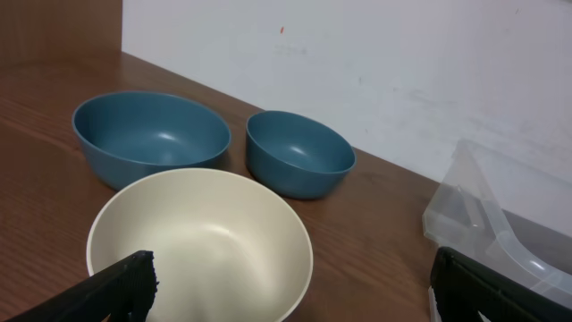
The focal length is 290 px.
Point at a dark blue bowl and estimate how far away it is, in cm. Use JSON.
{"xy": [149, 133], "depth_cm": 40.2}
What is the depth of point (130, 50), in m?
0.649
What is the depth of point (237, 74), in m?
0.608
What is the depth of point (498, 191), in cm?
43.6
